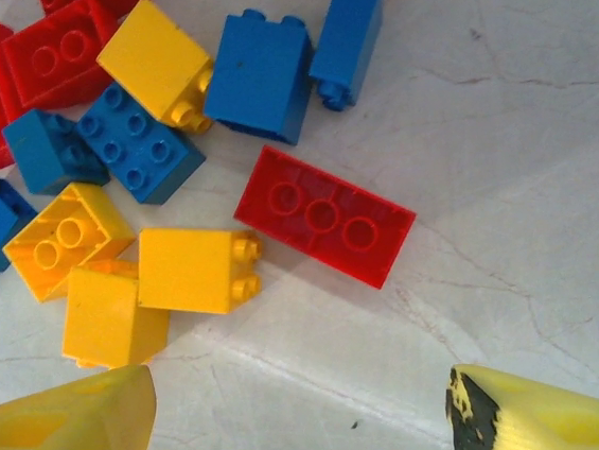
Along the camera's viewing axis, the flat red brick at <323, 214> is 6.4 inches out.
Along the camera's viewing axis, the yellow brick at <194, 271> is 6.3 inches out.
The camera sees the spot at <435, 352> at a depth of 6.8 inches.
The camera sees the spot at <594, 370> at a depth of 6.4 inches.
